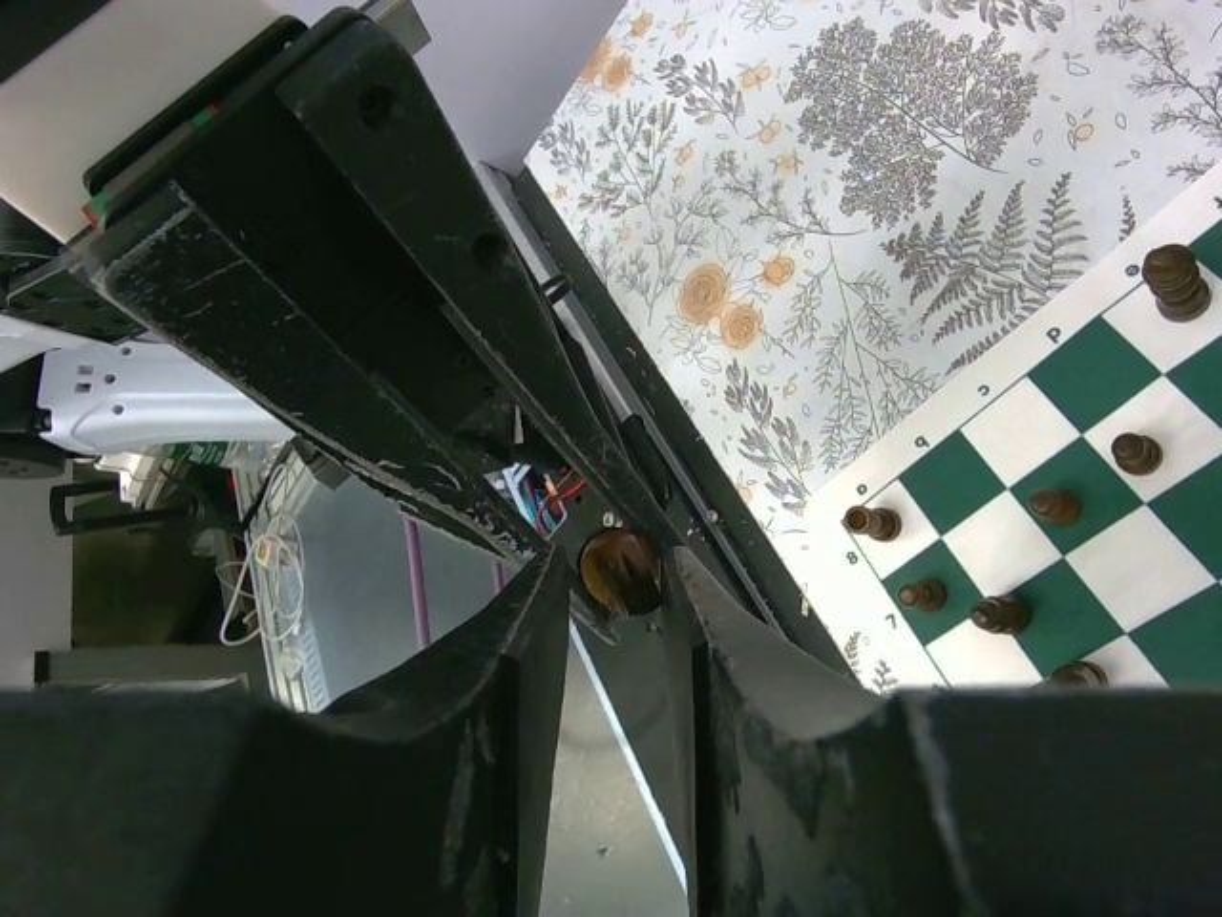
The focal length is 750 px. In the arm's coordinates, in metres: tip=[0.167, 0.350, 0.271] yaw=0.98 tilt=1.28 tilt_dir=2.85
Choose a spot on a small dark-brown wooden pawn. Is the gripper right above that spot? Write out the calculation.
Small dark-brown wooden pawn: pixel (1003, 612)
Going straight down, the gripper lands at: (633, 567)
Offset right in the picture ~ -0.003 m
Offset up in the picture ~ 0.004 m
Picture right, in the arm's axes = (cos(yaw), sin(yaw)) = (cos(0.98), sin(0.98)) = (0.557, 0.830)
Picture up, in the arm's axes = (-sin(yaw), cos(yaw)) = (-0.830, 0.557)
Move = offset right * picture right + offset up * picture up = -0.003 * (0.557, 0.830) + 0.004 * (-0.830, 0.557) = (-0.005, 0.000) m
Target = tip + move = (0.167, 0.350) + (-0.005, 0.000) = (0.162, 0.350) m
Distance to move = sqrt((-0.005)**2 + 0.000**2) = 0.005 m
Lined up (within 0.02 m)? 0.005 < 0.02, so yes
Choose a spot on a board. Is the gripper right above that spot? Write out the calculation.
Board: pixel (1117, 587)
Going straight down, the gripper lands at: (633, 567)
Offset right in the picture ~ 0.038 m
Offset up in the picture ~ 0.012 m (measured in the arm's xy plane; from this camera angle, the point appears below the landing spot)
Picture right, in the arm's axes = (cos(yaw), sin(yaw)) = (cos(0.98), sin(0.98)) = (0.557, 0.830)
Picture up, in the arm's axes = (-sin(yaw), cos(yaw)) = (-0.830, 0.557)
Move = offset right * picture right + offset up * picture up = 0.038 * (0.557, 0.830) + 0.012 * (-0.830, 0.557) = (0.011, 0.038) m
Target = tip + move = (0.167, 0.350) + (0.011, 0.038) = (0.178, 0.388) m
Distance to move = sqrt(0.011**2 + 0.038**2) = 0.040 m
Lined up (within 0.02 m)? 0.040 >= 0.02, so no
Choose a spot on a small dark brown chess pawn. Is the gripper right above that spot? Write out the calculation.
Small dark brown chess pawn: pixel (867, 524)
Going straight down, the gripper lands at: (633, 567)
Offset right in the picture ~ -0.058 m (measured in the arm's xy plane; from this camera angle, the point appears right of the landing spot)
Offset up in the picture ~ 0.050 m
Picture right, in the arm's axes = (cos(yaw), sin(yaw)) = (cos(0.98), sin(0.98)) = (0.557, 0.830)
Picture up, in the arm's axes = (-sin(yaw), cos(yaw)) = (-0.830, 0.557)
Move = offset right * picture right + offset up * picture up = -0.058 * (0.557, 0.830) + 0.050 * (-0.830, 0.557) = (-0.074, -0.020) m
Target = tip + move = (0.167, 0.350) + (-0.074, -0.020) = (0.093, 0.330) m
Distance to move = sqrt((-0.074)**2 + (-0.020)**2) = 0.077 m
Lined up (within 0.02 m)? 0.077 >= 0.02, so no
